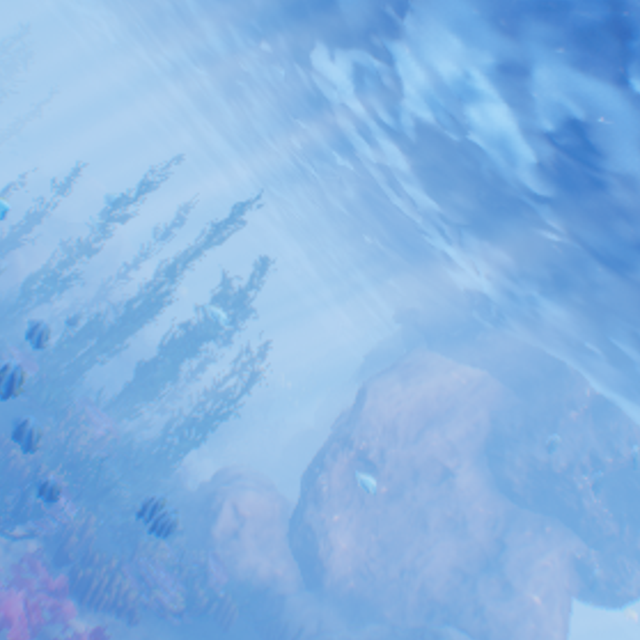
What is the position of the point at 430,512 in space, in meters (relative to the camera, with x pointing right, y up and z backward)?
(3.32, -5.39, -23.10)

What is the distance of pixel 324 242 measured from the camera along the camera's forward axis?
43722mm

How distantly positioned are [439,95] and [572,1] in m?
6.12

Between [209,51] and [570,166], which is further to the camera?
[209,51]

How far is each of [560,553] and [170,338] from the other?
13.3 meters

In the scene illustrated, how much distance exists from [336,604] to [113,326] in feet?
31.4

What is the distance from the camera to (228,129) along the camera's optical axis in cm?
4013

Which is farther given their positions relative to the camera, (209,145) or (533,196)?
(209,145)

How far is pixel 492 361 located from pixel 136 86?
4116 cm

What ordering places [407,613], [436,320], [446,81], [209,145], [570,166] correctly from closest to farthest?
[570,166] → [446,81] → [407,613] → [436,320] → [209,145]

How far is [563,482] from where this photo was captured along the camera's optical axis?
23.3m

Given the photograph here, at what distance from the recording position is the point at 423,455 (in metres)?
23.8

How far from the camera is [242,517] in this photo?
21.6 meters

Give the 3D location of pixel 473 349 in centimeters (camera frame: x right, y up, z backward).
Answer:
(583, -86, -2810)

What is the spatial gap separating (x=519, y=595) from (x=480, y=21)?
16.3m

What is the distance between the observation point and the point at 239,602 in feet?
66.2

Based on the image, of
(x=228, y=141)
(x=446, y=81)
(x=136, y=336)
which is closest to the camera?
(x=446, y=81)

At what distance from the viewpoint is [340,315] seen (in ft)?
218

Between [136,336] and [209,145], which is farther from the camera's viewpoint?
[209,145]

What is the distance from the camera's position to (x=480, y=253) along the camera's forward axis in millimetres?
23009

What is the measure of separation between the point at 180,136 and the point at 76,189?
40.2ft

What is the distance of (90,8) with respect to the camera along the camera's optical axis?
4495cm

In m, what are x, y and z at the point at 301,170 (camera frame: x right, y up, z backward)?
(-0.81, 7.19, -33.73)
